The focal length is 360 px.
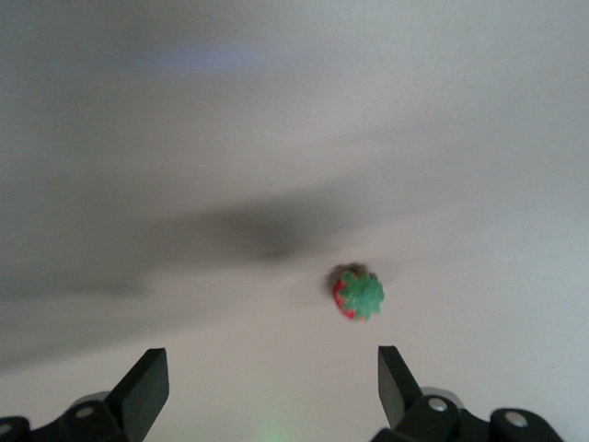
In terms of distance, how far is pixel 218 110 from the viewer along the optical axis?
0.148 meters

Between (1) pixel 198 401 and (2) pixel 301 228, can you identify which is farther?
(1) pixel 198 401

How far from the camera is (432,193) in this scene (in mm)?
197

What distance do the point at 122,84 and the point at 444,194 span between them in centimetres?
16.7

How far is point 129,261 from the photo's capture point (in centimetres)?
18.3

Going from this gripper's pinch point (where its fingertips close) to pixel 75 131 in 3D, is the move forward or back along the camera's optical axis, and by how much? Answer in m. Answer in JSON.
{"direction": "back", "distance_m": 0.023}

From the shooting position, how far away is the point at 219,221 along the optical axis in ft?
0.590

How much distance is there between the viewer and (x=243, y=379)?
266mm

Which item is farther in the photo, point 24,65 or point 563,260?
point 563,260

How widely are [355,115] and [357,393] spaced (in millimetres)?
254

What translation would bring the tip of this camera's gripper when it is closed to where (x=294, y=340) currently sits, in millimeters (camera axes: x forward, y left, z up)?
(87, -9, -23)

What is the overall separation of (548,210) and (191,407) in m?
0.288

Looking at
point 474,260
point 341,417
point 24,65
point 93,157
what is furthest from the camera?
point 341,417

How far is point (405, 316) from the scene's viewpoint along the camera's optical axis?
0.854 feet

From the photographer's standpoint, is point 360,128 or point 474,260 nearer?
point 360,128

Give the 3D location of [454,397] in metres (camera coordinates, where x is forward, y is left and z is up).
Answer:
(0.362, -0.161, -0.179)

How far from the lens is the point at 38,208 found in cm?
15.7

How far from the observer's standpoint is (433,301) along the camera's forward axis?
256mm

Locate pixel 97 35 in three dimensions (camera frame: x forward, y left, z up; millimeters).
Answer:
(124, 70, 66)

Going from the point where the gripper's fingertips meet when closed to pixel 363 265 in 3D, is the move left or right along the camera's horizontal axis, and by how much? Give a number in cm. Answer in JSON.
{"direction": "right", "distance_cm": 5.1}

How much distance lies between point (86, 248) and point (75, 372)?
4.13 inches

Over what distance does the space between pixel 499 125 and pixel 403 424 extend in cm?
15.3

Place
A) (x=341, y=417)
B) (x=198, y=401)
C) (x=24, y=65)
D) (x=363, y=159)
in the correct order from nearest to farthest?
1. (x=24, y=65)
2. (x=363, y=159)
3. (x=198, y=401)
4. (x=341, y=417)

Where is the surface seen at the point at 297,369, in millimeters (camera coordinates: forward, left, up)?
(273, -1, -113)

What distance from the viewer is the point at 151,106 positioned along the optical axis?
141 millimetres

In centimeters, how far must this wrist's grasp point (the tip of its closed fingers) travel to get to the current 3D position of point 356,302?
6.2

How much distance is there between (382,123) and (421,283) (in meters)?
0.123
